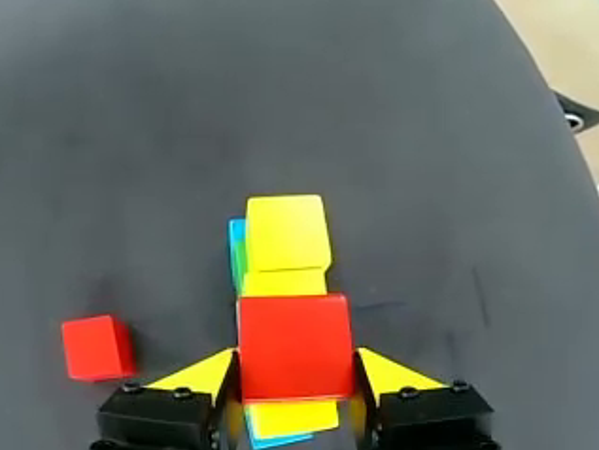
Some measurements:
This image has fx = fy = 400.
Would a ruler show the red cube at (293,346) as wider than 2 centimetres?
A. No
B. Yes
=> B.
distance from the yellow cubes at (290,233) to the red cube at (293,346)?
A. 5.3 centimetres
B. 8.8 centimetres
=> A.
Tell me which of the red cube at (293,346) and the yellow cubes at (290,233) is more distant from the lens.
A. the yellow cubes
B. the red cube
=> A.
